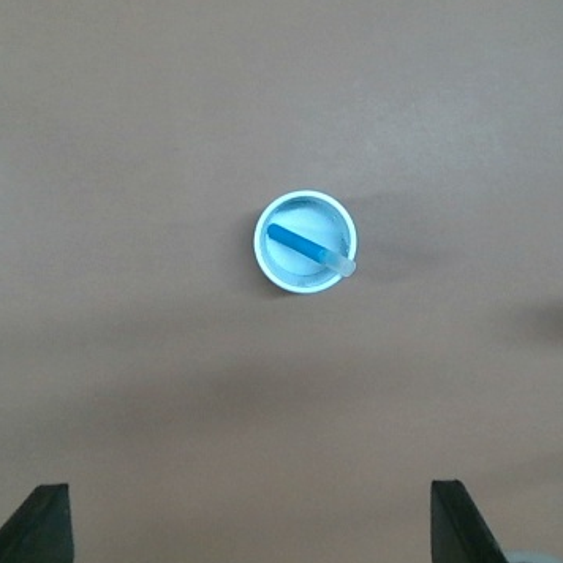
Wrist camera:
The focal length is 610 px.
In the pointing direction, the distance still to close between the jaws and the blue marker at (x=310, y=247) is 17.3 inches.
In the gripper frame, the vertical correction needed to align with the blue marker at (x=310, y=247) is 1.3 inches up.
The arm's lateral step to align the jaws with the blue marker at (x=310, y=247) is 1.3 inches right.
